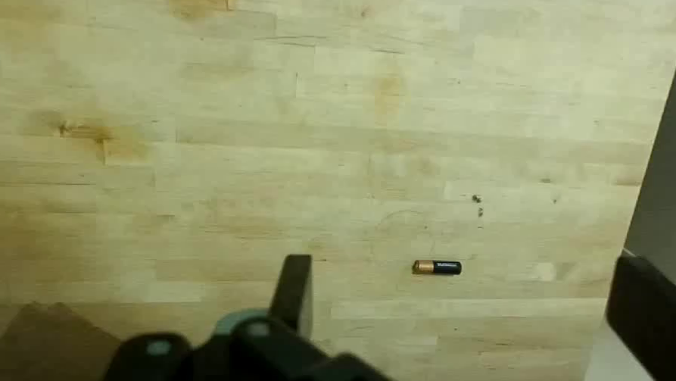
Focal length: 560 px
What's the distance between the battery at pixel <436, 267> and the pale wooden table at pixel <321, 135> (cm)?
19 cm.
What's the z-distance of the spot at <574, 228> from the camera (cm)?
60 cm.
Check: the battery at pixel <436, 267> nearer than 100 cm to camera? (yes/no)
Yes.
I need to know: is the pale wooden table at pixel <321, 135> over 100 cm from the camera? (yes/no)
No.
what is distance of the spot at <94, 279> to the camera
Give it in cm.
54 cm.
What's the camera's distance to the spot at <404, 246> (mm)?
578 mm.
